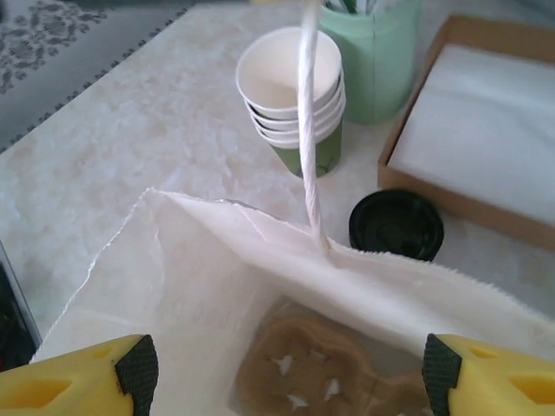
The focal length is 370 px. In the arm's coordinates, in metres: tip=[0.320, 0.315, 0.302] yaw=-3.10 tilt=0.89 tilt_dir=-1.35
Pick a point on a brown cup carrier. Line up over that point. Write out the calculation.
Brown cup carrier: pixel (335, 374)
Going straight down, the gripper lands at: (352, 370)
Error right in the image ≈ -0.016 m
Error up in the image ≈ -0.003 m
Image right, in the arm's axes = (cos(yaw), sin(yaw)) = (cos(-3.10), sin(-3.10)) = (-0.999, -0.042)
Image up, in the arm's axes = (-sin(yaw), cos(yaw)) = (0.042, -0.999)
Move = error right × image right + error up × image up = -0.016 × (-0.999, -0.042) + (-0.003) × (0.042, -0.999) = (0.016, 0.004) m
Target = tip + move = (0.320, 0.315) + (0.016, 0.004) = (0.336, 0.319) m
Distance to move = √(0.016² + 0.004²) = 0.016 m
Lined up before the move (within 0.02 m)? 0.016 < 0.02, so yes
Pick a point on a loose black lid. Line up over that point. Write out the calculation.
Loose black lid: pixel (398, 224)
Going straight down, the gripper lands at: (352, 370)
Error right in the image ≈ 0.056 m
Error up in the image ≈ 0.135 m
Image right, in the arm's axes = (cos(yaw), sin(yaw)) = (cos(-3.10), sin(-3.10)) = (-0.999, -0.042)
Image up, in the arm's axes = (-sin(yaw), cos(yaw)) = (0.042, -0.999)
Move = error right × image right + error up × image up = 0.056 × (-0.999, -0.042) + 0.135 × (0.042, -0.999) = (-0.050, -0.137) m
Target = tip + move = (0.320, 0.315) + (-0.050, -0.137) = (0.270, 0.178) m
Distance to move = √((-0.050)² + (-0.137)²) = 0.146 m
Lined up before the move (within 0.02 m)? 0.146 ≥ 0.02, so no
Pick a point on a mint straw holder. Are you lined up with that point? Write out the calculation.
Mint straw holder: pixel (373, 41)
Going straight down, the gripper lands at: (352, 370)
Error right in the image ≈ 0.044 m
Error up in the image ≈ 0.267 m
Image right, in the arm's axes = (cos(yaw), sin(yaw)) = (cos(-3.10), sin(-3.10)) = (-0.999, -0.042)
Image up, in the arm's axes = (-sin(yaw), cos(yaw)) = (0.042, -0.999)
Move = error right × image right + error up × image up = 0.044 × (-0.999, -0.042) + 0.267 × (0.042, -0.999) = (-0.033, -0.269) m
Target = tip + move = (0.320, 0.315) + (-0.033, -0.269) = (0.287, 0.046) m
Distance to move = √((-0.033)² + (-0.269)²) = 0.271 m
Lined up (within 0.02 m)? 0.271 ≥ 0.02, so no
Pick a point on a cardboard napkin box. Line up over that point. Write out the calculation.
Cardboard napkin box: pixel (495, 126)
Going straight down, the gripper lands at: (352, 370)
Error right in the image ≈ 0.170 m
Error up in the image ≈ 0.240 m
Image right, in the arm's axes = (cos(yaw), sin(yaw)) = (cos(-3.10), sin(-3.10)) = (-0.999, -0.042)
Image up, in the arm's axes = (-sin(yaw), cos(yaw)) = (0.042, -0.999)
Move = error right × image right + error up × image up = 0.170 × (-0.999, -0.042) + 0.240 × (0.042, -0.999) = (-0.160, -0.247) m
Target = tip + move = (0.320, 0.315) + (-0.160, -0.247) = (0.160, 0.068) m
Distance to move = √((-0.160)² + (-0.247)²) = 0.294 m
Lined up before the move (within 0.02 m)? 0.294 ≥ 0.02, so no
